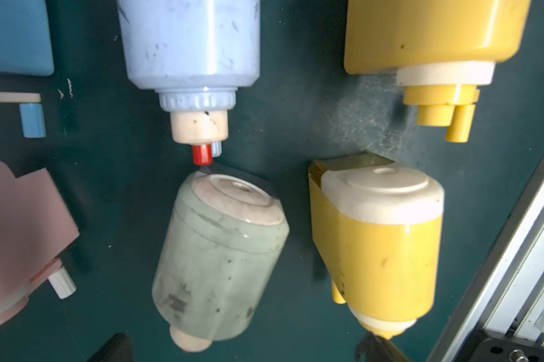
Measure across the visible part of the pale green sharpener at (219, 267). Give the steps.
Actual size ≈ 5.0 cm
Endpoints: (163, 243), (265, 286)
Size in the image = √((265 - 163)² + (286 - 243)²) = 111 px
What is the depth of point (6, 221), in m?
0.146
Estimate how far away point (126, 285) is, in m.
0.218
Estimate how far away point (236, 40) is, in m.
0.101
